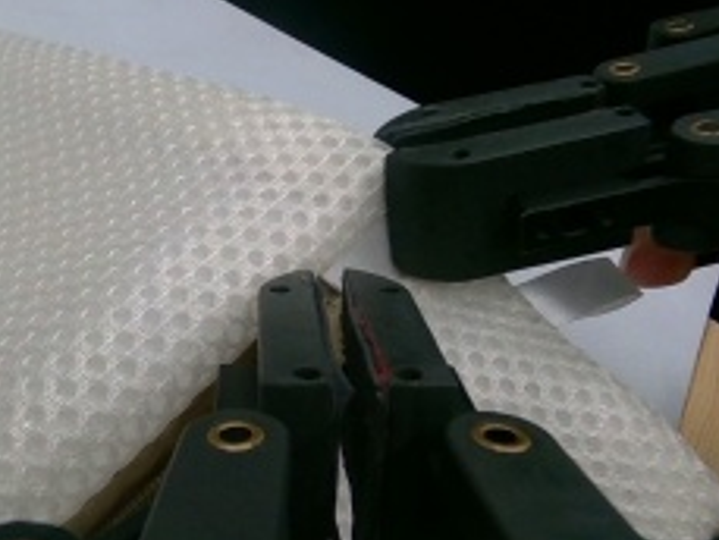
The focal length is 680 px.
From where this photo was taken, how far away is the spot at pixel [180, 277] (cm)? 10.3
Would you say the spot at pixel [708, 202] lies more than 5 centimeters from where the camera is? Yes
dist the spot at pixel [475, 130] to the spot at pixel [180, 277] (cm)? 6.1
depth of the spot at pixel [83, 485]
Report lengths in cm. 9.4
